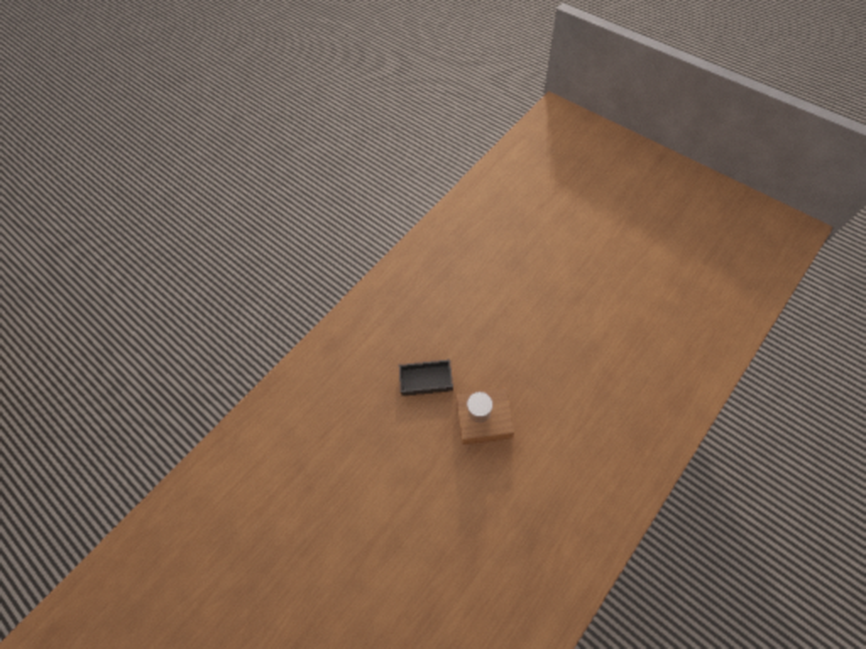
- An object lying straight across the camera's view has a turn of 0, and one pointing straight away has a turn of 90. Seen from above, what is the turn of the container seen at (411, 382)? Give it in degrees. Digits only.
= 5
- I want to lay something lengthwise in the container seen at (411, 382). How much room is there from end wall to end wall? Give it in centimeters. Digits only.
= 8.0
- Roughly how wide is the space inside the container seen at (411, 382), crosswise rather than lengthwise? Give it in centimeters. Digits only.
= 4.2
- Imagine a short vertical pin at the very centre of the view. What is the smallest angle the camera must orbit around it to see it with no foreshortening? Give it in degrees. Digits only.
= 64
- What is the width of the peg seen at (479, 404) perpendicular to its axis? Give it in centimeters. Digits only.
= 3.6
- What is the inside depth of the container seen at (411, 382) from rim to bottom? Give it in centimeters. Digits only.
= 2.0
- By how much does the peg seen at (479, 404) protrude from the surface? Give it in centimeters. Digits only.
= 4.0
